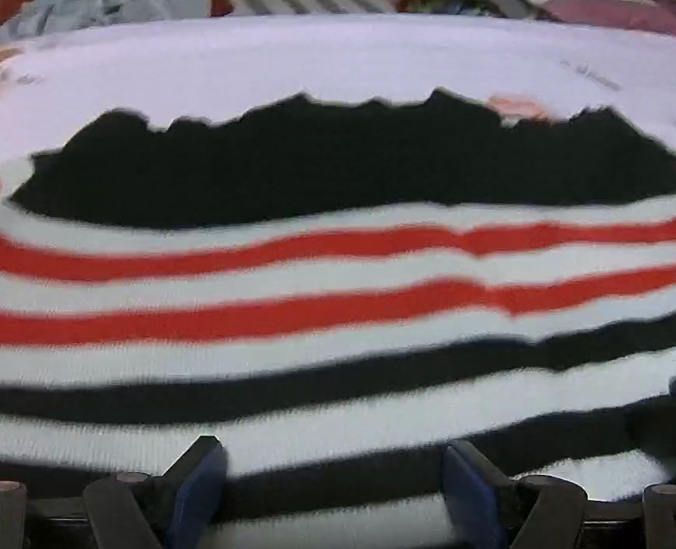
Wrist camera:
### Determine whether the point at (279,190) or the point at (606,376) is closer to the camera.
The point at (606,376)

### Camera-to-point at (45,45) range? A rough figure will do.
443 mm

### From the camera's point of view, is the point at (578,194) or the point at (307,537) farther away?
The point at (578,194)

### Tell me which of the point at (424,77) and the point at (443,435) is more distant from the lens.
The point at (424,77)

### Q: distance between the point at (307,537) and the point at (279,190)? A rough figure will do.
173 mm

